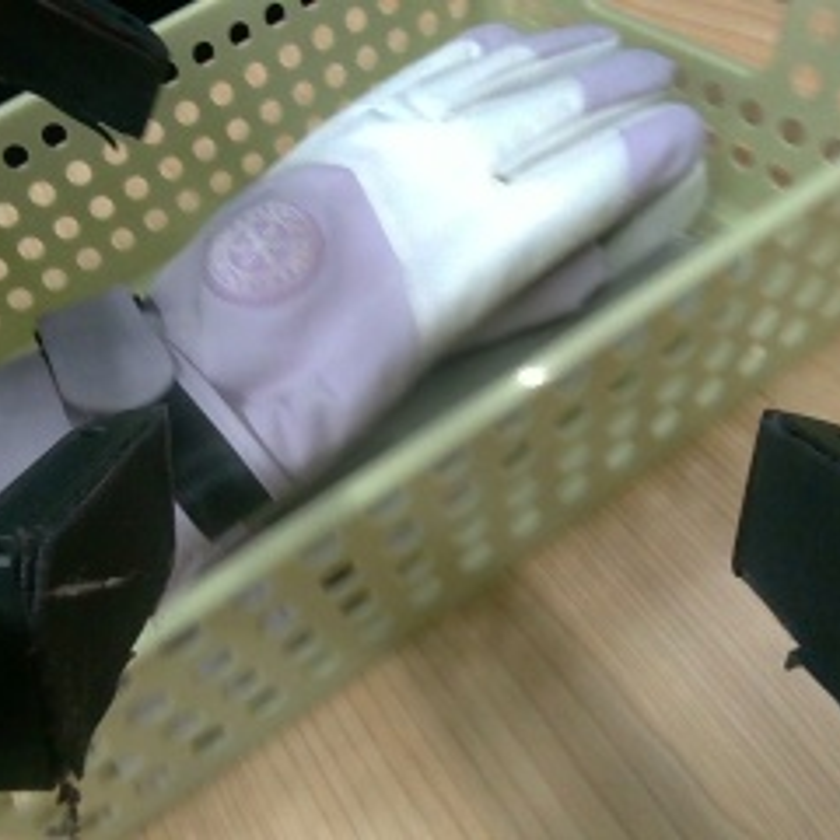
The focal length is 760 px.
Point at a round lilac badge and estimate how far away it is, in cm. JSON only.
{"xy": [264, 246], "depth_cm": 19.0}
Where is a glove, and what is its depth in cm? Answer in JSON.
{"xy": [502, 173], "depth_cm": 19.2}
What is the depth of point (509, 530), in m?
0.183
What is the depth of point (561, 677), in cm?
18.5
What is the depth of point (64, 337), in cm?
18.3
